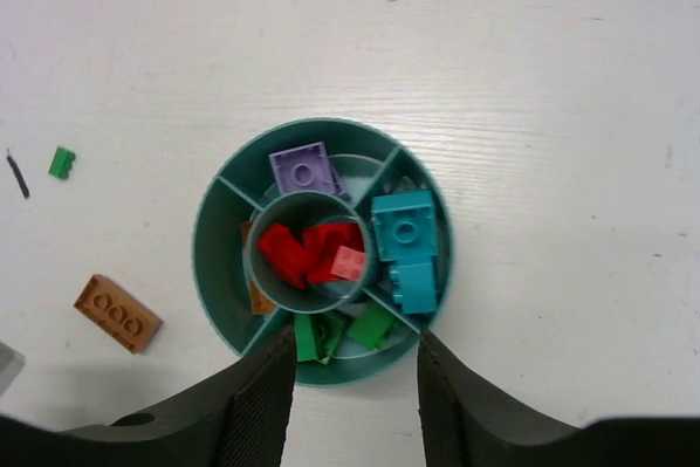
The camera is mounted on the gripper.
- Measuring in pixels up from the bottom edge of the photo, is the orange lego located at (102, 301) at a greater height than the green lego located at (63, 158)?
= no
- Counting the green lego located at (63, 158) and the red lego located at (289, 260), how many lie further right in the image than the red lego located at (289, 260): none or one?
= none
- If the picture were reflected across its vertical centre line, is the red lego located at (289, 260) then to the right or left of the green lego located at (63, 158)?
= left
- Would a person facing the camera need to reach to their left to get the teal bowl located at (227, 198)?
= no
